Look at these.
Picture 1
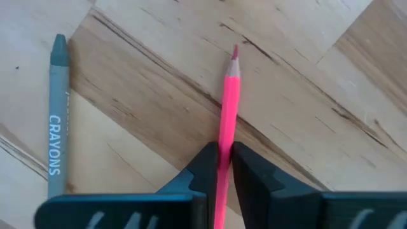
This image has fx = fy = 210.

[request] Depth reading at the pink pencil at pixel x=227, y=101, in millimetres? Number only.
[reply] 99
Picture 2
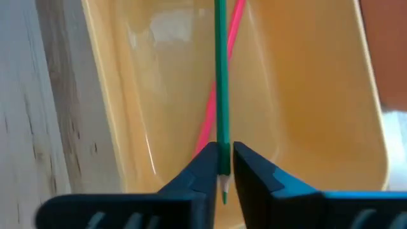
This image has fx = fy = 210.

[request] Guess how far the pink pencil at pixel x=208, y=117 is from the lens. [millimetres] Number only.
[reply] 168
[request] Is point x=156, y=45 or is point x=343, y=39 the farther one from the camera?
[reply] point x=156, y=45
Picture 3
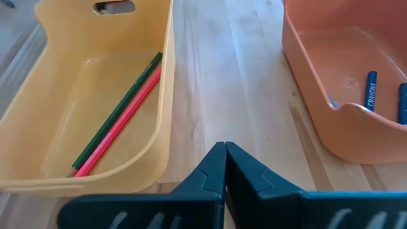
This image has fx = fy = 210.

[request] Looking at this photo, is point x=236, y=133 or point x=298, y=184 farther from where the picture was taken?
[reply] point x=236, y=133
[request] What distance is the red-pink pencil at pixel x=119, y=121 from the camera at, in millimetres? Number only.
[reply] 211
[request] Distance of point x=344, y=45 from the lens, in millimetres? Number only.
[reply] 256
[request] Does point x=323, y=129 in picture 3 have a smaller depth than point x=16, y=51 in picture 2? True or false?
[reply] false
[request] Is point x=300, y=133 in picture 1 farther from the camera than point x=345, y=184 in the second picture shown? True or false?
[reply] false
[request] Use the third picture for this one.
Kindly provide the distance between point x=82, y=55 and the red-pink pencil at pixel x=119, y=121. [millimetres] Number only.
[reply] 128
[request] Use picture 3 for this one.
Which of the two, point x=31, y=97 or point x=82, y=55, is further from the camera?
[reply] point x=82, y=55
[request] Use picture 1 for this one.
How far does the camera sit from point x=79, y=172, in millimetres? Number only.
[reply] 111
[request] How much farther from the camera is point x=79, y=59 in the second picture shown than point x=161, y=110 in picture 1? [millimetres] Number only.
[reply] 46
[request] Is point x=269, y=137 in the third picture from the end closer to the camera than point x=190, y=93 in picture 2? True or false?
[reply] true
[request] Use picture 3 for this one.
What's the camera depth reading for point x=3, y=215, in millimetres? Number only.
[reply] 173
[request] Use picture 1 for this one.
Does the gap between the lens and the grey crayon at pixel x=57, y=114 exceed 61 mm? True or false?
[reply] true
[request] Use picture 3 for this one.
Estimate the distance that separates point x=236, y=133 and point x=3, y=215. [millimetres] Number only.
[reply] 213
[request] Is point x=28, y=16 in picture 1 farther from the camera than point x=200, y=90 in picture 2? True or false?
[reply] false
